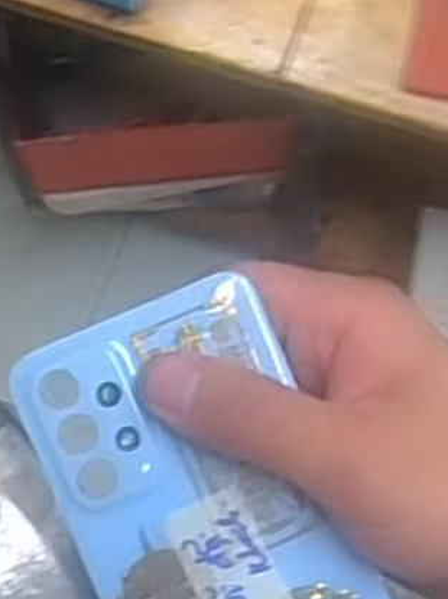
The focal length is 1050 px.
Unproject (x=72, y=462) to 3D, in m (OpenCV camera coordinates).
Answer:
(-0.042, 0.045, 0.291)

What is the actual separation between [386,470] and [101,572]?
0.085m

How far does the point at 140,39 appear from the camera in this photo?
2.822 feet

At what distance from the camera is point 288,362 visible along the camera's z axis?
0.988 feet

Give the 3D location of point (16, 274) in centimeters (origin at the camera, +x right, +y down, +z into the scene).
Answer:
(-30.6, -3.6, 157.0)

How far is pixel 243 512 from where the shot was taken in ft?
0.963

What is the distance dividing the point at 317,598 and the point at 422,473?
53 mm

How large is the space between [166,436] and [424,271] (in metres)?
0.831

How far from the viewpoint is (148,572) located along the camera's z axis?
290mm

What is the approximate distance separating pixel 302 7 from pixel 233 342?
0.620m

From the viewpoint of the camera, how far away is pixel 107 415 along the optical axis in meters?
0.293

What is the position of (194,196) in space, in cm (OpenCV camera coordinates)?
(-3.8, -13.2, 137.1)

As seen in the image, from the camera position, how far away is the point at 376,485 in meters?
0.266

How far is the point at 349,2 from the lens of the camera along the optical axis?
0.861 m

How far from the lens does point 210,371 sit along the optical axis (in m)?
0.286

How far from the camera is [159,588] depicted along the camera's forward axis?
289mm

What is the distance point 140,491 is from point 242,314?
0.057 meters

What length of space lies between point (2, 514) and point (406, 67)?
24.96 inches
